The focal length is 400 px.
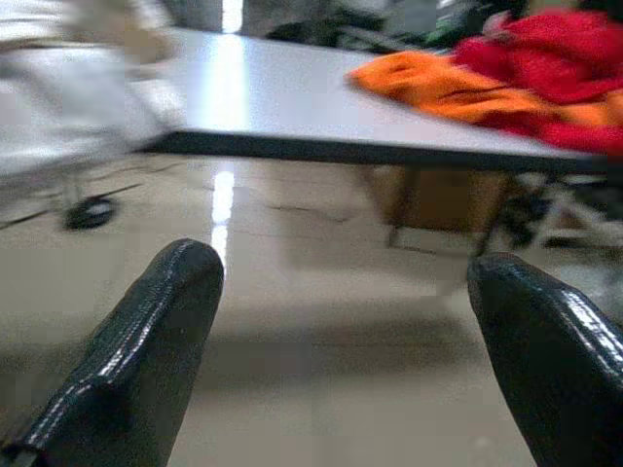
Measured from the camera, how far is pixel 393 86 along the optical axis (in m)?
0.55

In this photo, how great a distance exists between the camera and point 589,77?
0.50m

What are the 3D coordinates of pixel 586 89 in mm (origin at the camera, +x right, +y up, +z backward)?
(346, 181, -497)

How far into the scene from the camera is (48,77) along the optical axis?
25.5 cm

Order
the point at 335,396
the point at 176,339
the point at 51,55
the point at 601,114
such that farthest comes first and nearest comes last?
the point at 335,396 → the point at 601,114 → the point at 51,55 → the point at 176,339

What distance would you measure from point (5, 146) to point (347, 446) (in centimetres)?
82.4

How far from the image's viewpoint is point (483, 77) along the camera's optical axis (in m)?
0.57

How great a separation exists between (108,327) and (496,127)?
0.55 m

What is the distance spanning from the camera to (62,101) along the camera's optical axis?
0.845ft

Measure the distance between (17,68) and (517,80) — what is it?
0.55 meters

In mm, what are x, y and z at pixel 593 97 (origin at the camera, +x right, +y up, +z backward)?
(350, 169, -491)

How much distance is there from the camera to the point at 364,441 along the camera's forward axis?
2.799ft

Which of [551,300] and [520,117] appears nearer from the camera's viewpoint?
[551,300]

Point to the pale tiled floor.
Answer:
[321, 293]

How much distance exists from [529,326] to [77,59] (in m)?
0.31

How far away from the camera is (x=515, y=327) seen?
0.08 meters

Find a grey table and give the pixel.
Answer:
(293, 102)

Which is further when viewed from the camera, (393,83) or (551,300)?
(393,83)

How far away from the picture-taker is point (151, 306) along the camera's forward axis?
6.9cm
